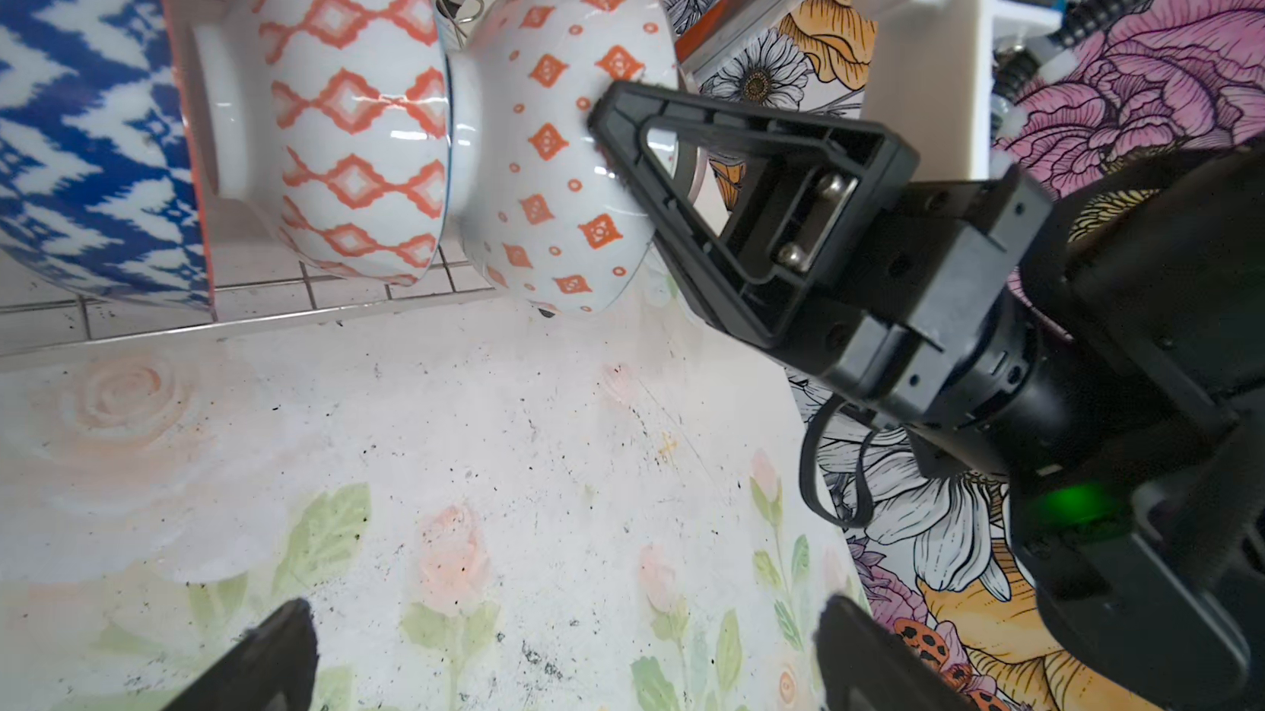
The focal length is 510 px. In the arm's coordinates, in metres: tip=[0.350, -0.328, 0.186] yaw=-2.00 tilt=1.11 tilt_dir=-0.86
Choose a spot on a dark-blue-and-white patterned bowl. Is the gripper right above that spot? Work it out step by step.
Dark-blue-and-white patterned bowl: pixel (39, 98)
Spot straight below the gripper: (291, 634)
Gap right in the picture: about -0.102 m
Gap up in the picture: about 0.085 m
Picture right, in the arm's axes = (cos(yaw), sin(yaw)) = (cos(-2.00), sin(-2.00)) = (-0.416, -0.909)
Picture up, in the arm's axes = (-sin(yaw), cos(yaw)) = (0.909, -0.416)
Move = gap right * picture right + gap up * picture up = -0.102 * (-0.416, -0.909) + 0.085 * (0.909, -0.416) = (0.120, 0.057) m
New position = tip + move = (0.350, -0.328) + (0.120, 0.057) = (0.470, -0.271) m
Length of the move = sqrt(0.120^2 + 0.057^2) = 0.133 m
Lined up (within 0.02 m)? 0.133 >= 0.02, so no
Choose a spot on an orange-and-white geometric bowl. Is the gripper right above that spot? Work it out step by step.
Orange-and-white geometric bowl: pixel (347, 106)
Spot straight below the gripper: (291, 634)
Gap right in the picture: about -0.051 m (measured parallel to the ground, though from here the point appears right of the landing spot)
Gap up in the picture: about 0.122 m
Picture right, in the arm's axes = (cos(yaw), sin(yaw)) = (cos(-2.00), sin(-2.00)) = (-0.416, -0.909)
Picture up, in the arm's axes = (-sin(yaw), cos(yaw)) = (0.909, -0.416)
Move = gap right * picture right + gap up * picture up = -0.051 * (-0.416, -0.909) + 0.122 * (0.909, -0.416) = (0.132, -0.004) m
New position = tip + move = (0.350, -0.328) + (0.132, -0.004) = (0.482, -0.332) m
Length of the move = sqrt(0.132^2 + (-0.004)^2) = 0.132 m
Lined up (within 0.02 m)? 0.132 >= 0.02, so no
